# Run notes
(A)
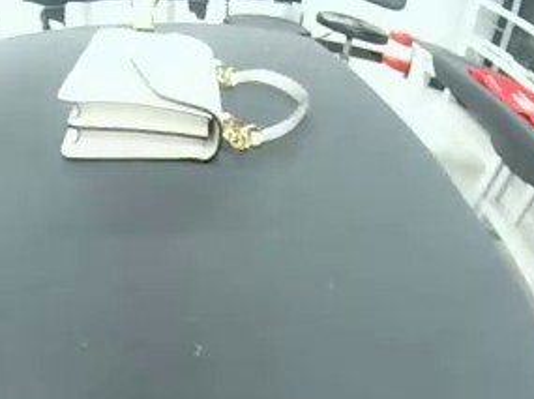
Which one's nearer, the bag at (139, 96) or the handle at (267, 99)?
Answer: the bag
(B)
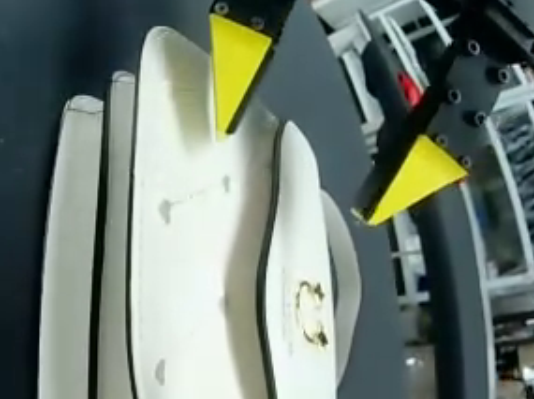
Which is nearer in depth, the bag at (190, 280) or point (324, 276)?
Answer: the bag at (190, 280)
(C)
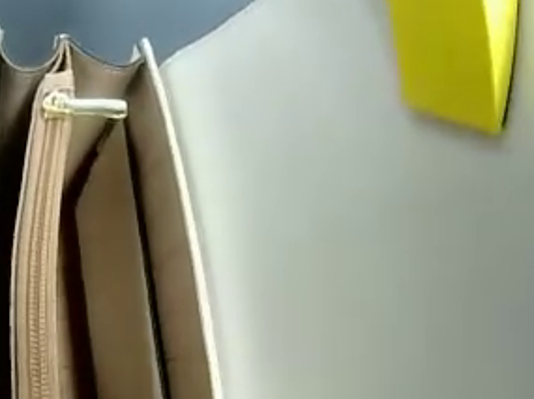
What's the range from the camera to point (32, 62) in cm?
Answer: 24.7 cm
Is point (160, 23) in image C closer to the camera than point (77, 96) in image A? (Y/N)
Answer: N
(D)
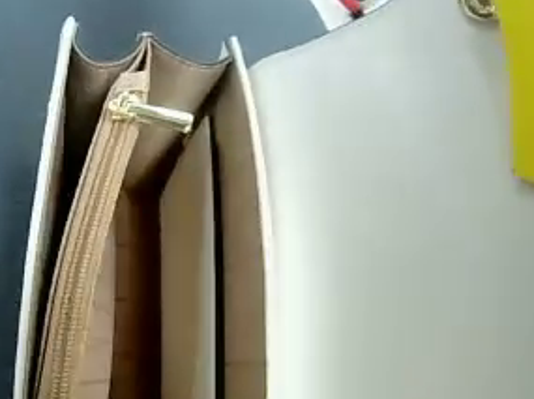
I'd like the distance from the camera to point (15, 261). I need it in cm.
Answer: 16.8 cm
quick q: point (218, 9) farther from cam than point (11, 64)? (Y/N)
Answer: Y
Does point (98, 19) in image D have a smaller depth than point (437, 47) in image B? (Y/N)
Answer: Y
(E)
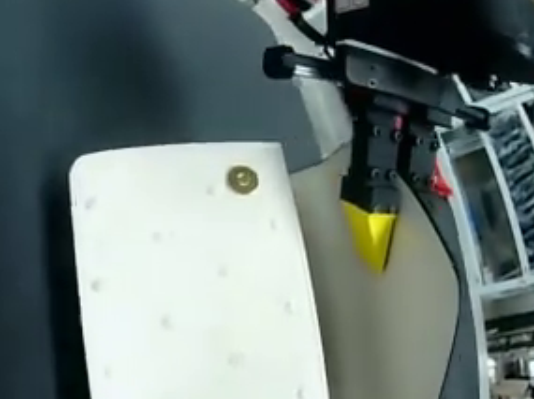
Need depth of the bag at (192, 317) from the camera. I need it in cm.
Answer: 18.8 cm
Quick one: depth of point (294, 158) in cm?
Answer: 53.1 cm
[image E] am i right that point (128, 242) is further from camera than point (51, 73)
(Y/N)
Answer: N
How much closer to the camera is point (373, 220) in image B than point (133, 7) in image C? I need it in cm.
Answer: 22.5 cm
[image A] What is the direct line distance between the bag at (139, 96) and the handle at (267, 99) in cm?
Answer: 19.9 cm
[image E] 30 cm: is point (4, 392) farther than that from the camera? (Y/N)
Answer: N
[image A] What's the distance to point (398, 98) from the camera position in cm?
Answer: 281.2 cm
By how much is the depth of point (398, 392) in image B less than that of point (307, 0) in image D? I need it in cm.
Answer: 20.2 cm
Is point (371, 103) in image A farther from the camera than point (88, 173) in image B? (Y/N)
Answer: Y
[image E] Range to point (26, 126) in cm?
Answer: 24.0 cm
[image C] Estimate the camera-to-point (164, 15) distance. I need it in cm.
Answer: 38.9 cm
